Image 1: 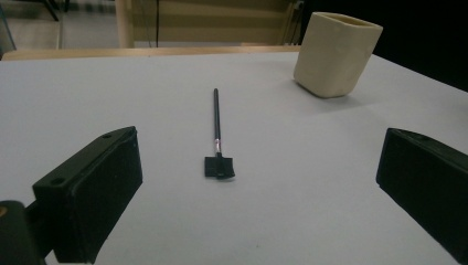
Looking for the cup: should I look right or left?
right
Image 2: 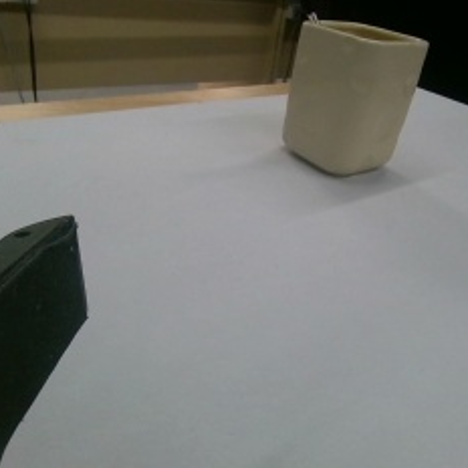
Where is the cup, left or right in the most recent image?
right
